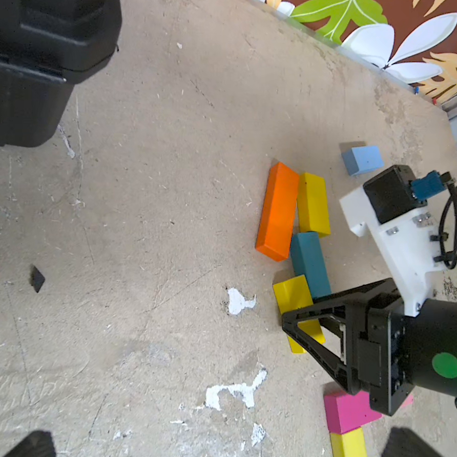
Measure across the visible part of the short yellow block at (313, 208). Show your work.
Physical size ≈ 5.9 cm
Edge pixels: (310, 173), (315, 231)
Size in the image = √((315 − 310)² + (231 − 173)²) = 58 px
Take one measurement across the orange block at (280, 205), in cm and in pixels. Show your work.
Physical size ≈ 9.2 cm
Edge pixels: (271, 258), (287, 166)
Size in the image = √((287 − 271)² + (258 − 166)²) = 93 px
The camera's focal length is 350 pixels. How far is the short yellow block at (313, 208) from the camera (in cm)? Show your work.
Depth = focal length × physical size ÷ size in the image = 350 × 5.9 ÷ 58 = 35.6 cm
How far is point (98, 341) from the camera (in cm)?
22.3
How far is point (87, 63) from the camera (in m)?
0.150
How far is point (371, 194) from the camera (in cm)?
23.4
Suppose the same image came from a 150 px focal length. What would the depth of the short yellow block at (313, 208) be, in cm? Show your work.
Depth = focal length × physical size ÷ size in the image = 150 × 5.9 ÷ 58 = 15.3 cm
